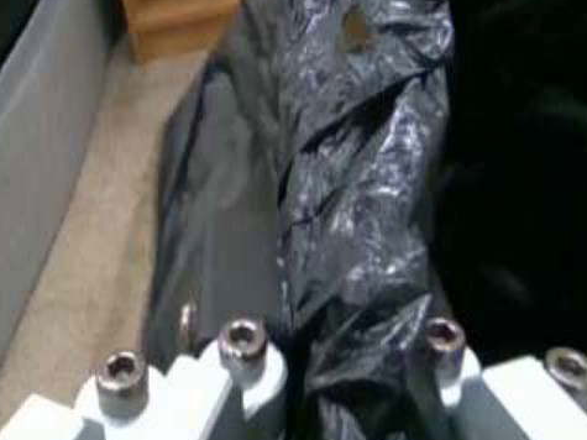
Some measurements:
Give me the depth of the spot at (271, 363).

Roughly 3.8 inches.

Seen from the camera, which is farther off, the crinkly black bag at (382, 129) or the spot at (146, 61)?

The spot at (146, 61), it's more distant.

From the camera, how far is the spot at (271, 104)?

Looks like 5.3 inches.

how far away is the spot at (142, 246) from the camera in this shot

32.8 inches or so.

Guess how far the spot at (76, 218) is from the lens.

35.4 inches, roughly.

